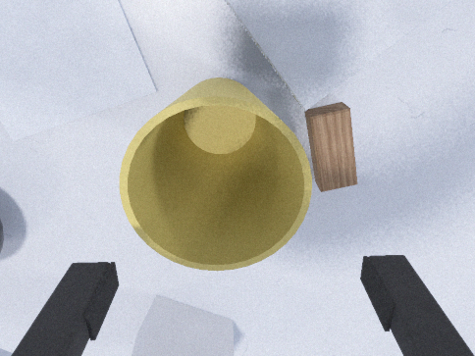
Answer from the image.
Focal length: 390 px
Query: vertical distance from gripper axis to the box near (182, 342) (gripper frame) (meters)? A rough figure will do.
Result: down by 0.13
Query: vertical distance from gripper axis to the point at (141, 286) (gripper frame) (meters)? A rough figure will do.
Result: down by 0.12
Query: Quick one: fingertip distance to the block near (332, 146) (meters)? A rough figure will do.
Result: 0.14
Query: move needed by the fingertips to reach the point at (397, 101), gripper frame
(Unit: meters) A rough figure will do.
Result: right by 0.10; up by 0.02; forward by 0.14
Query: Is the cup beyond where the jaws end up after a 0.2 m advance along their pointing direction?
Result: no
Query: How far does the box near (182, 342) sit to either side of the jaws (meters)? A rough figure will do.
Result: left by 0.04
